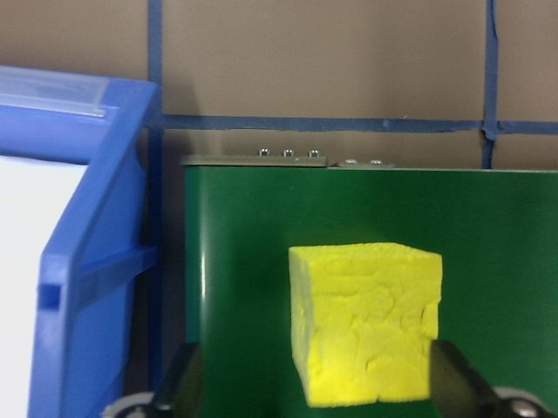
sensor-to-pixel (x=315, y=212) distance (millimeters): 222
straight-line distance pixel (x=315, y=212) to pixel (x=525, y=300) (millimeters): 132
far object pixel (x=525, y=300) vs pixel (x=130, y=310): pixel (x=130, y=310)
